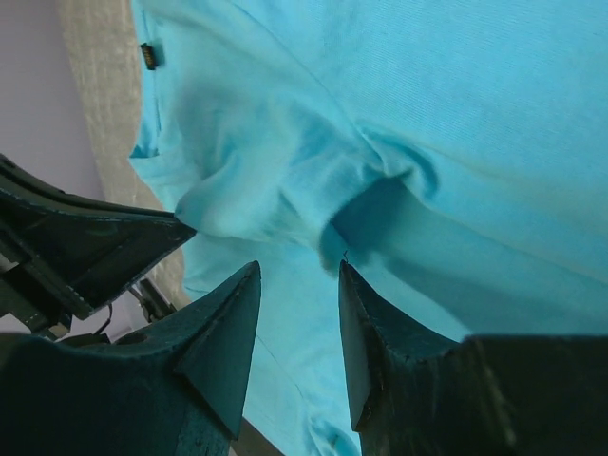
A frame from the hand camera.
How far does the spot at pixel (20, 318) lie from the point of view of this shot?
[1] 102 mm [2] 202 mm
[2]
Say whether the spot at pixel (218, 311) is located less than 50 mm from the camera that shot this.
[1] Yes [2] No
[2]
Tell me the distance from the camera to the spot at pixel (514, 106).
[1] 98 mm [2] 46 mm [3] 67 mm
[1]
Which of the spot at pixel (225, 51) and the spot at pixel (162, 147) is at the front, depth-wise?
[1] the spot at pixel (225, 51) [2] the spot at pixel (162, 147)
[1]
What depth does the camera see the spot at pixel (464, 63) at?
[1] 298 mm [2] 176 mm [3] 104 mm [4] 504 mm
[3]
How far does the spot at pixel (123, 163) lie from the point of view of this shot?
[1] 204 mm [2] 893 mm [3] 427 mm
[3]
